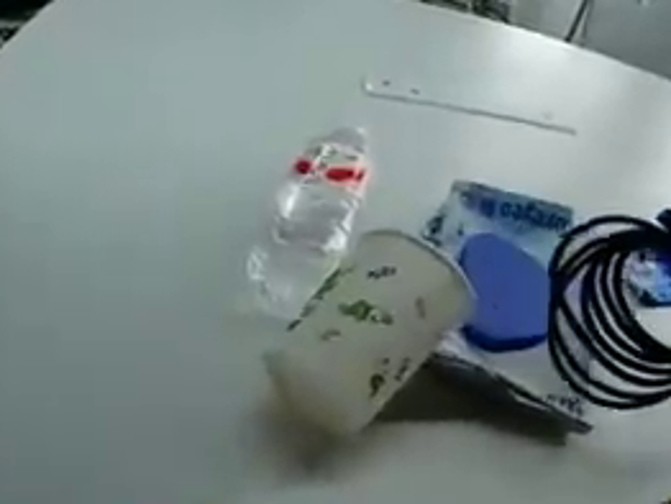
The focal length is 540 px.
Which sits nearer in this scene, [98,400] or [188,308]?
[98,400]

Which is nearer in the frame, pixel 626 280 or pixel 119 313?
pixel 119 313

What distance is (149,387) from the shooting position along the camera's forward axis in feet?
0.82

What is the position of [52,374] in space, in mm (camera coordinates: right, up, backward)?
(-145, -58, -241)

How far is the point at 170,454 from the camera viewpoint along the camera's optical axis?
22.4 cm

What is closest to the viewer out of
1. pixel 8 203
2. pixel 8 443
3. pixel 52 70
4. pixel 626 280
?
pixel 8 443

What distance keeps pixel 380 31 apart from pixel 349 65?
0.670 ft

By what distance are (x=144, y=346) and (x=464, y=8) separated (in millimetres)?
3408

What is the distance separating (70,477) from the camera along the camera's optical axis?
203mm

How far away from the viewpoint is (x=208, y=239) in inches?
13.49

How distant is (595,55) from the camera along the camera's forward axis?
119.2cm

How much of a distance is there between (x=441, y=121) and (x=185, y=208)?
12.55 inches

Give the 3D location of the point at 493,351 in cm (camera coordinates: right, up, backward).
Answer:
(9.2, -5.9, -30.5)

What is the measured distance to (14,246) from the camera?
30.2 centimetres

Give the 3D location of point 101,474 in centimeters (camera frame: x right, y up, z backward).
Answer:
(-10.7, -9.4, -20.8)

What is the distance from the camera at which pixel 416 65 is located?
2.322 feet

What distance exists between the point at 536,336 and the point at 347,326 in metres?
0.15

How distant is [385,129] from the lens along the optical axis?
1.712 ft

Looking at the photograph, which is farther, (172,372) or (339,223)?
(339,223)

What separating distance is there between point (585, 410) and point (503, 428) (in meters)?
0.05

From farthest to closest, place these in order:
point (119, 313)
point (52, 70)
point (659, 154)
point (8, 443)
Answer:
point (659, 154)
point (52, 70)
point (119, 313)
point (8, 443)

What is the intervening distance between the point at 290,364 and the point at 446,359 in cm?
9.1

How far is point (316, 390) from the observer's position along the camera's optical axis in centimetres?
21.8
